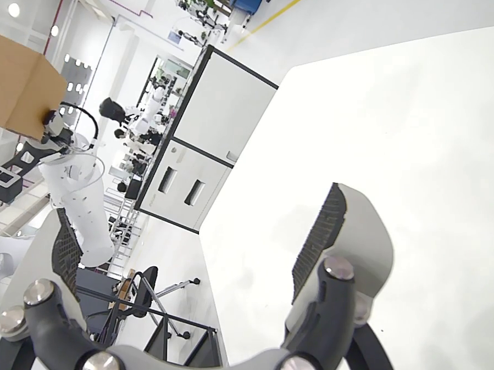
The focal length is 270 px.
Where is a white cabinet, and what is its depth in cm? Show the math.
Pixel: (188, 174)
Edge pixels: (158, 218), (243, 64)
Size in the image = √((243 − 158)² + (218 − 64)²) = 176 px
Real size ≈ 71.6 cm
Depth = focal length × real size ÷ size in the image = 270 × 71.6 ÷ 176 = 109.8 cm
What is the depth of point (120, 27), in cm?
533.5
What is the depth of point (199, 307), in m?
2.18
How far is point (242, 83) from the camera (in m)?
0.98
